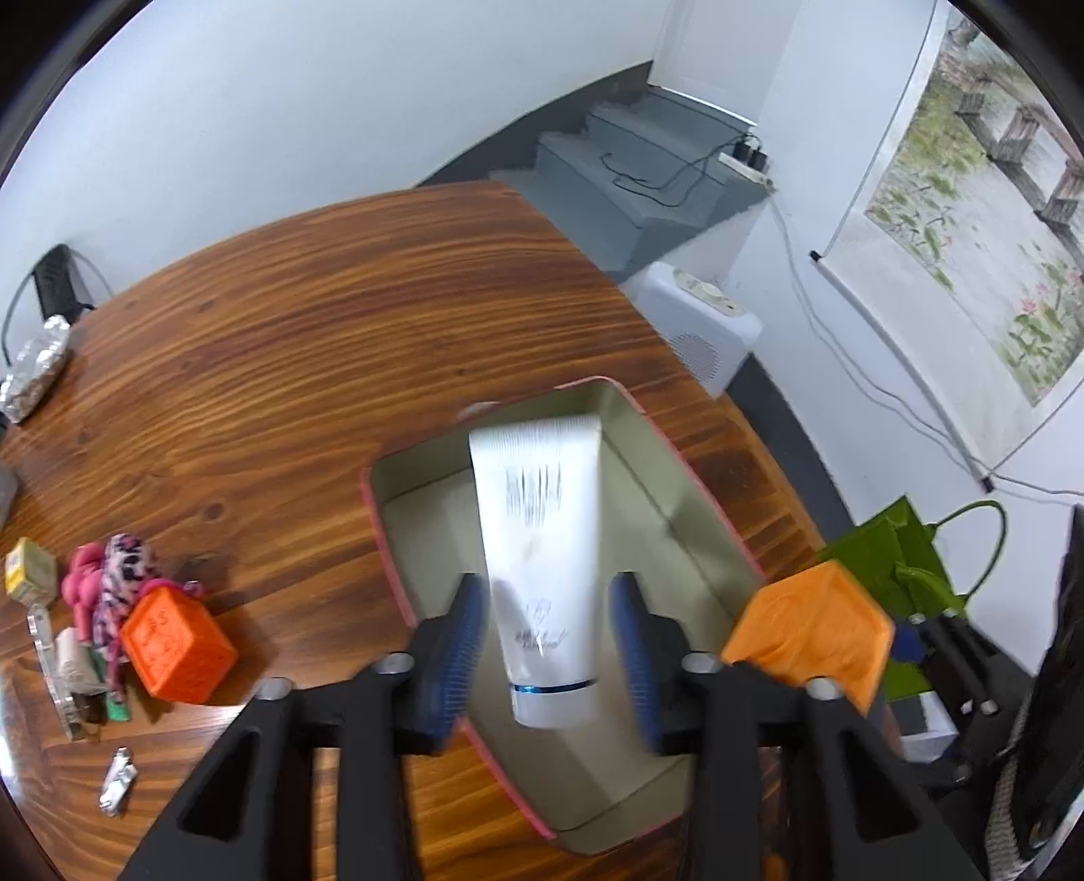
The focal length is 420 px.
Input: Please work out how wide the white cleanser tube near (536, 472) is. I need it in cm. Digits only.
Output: 2.9
